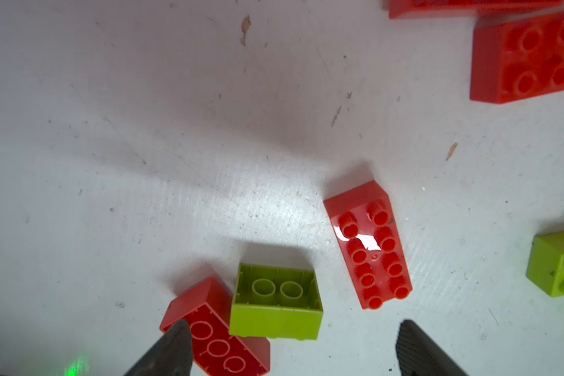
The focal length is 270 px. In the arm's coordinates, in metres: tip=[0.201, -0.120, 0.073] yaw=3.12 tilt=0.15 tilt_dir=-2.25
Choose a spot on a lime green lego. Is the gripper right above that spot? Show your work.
Lime green lego: pixel (277, 303)
Spot straight below the gripper: (281, 235)
Error right in the picture ≈ -0.003 m
Error up in the picture ≈ -0.031 m
Picture right, in the arm's axes = (cos(yaw), sin(yaw)) = (cos(3.12), sin(3.12)) = (-1.000, 0.022)
Picture up, in the arm's axes = (-sin(yaw), cos(yaw)) = (-0.022, -1.000)
Move = error right · picture right + error up · picture up = -0.003 · (-1.000, 0.022) + (-0.031) · (-0.022, -1.000) = (0.004, 0.031) m
New position = tip + move = (0.201, -0.120) + (0.004, 0.031) = (0.205, -0.089) m
Distance to move = √(0.004² + 0.031²) = 0.031 m
Lined up (within 0.02 m)? 0.031 ≥ 0.02, so no
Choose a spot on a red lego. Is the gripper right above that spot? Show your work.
Red lego: pixel (540, 55)
Spot straight below the gripper: (281, 235)
Error right in the picture ≈ 0.113 m
Error up in the picture ≈ 0.090 m
Picture right, in the arm's axes = (cos(yaw), sin(yaw)) = (cos(3.12), sin(3.12)) = (-1.000, 0.022)
Picture up, in the arm's axes = (-sin(yaw), cos(yaw)) = (-0.022, -1.000)
Move = error right · picture right + error up · picture up = 0.113 · (-1.000, 0.022) + 0.090 · (-0.022, -1.000) = (-0.115, -0.088) m
New position = tip + move = (0.201, -0.120) + (-0.115, -0.088) = (0.086, -0.208) m
Distance to move = √((-0.115)² + (-0.088)²) = 0.145 m
Lined up (within 0.02 m)? 0.145 ≥ 0.02, so no
